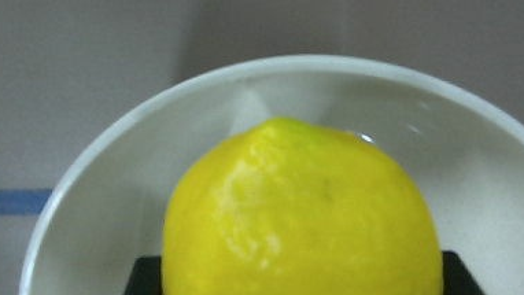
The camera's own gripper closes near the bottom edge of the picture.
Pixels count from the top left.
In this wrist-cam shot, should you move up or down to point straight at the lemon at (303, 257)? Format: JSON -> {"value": "up"}
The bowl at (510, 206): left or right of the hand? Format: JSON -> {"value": "right"}
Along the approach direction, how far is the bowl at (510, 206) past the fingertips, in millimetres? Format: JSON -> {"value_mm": 35}
